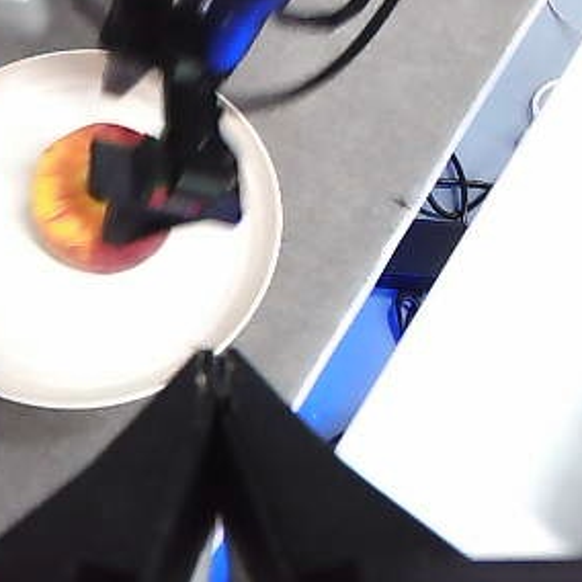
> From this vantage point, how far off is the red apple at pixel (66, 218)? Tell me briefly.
The red apple at pixel (66, 218) appears at a camera distance of 457 millimetres.
